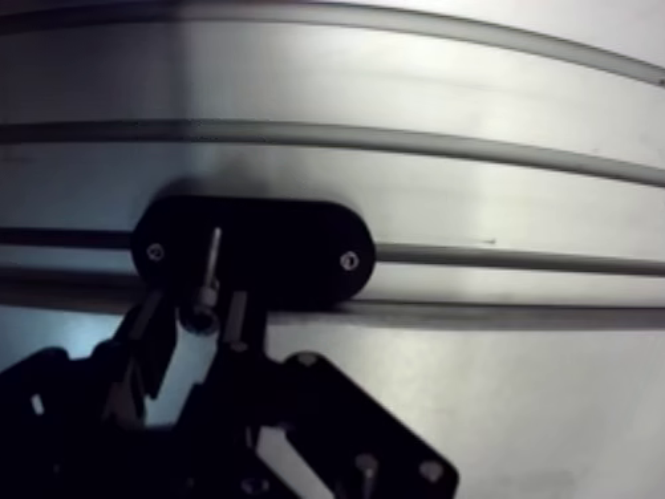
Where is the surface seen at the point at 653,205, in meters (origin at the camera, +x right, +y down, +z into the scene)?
(0.167, -0.024, 0.225)

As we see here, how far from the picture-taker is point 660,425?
0.910ft

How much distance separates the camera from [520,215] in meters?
0.22

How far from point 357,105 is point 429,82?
0.03 m

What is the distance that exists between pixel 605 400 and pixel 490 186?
15.5 centimetres

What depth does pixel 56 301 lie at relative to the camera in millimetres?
213

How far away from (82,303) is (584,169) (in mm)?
244

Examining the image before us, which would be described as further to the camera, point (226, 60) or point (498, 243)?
point (498, 243)

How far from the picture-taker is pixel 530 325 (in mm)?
238

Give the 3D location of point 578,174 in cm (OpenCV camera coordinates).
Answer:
(11.5, -3.5, 21.6)

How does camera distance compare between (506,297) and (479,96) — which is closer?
(479,96)

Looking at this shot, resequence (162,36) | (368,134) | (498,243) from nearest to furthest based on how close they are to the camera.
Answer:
1. (162,36)
2. (368,134)
3. (498,243)

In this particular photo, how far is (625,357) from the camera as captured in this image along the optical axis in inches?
9.83

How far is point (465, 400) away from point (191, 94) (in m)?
0.20

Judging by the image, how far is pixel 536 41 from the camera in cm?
19.4

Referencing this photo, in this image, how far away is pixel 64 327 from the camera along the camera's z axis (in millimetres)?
215

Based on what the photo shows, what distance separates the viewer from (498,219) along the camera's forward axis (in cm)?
22.2

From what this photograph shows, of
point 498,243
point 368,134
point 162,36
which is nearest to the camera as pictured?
point 162,36

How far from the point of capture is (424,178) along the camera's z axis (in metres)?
0.21

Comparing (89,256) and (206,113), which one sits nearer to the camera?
(206,113)

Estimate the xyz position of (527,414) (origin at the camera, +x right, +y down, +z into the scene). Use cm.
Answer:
(11.0, 9.1, 25.9)

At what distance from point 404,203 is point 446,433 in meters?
0.13

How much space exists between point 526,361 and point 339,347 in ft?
0.32
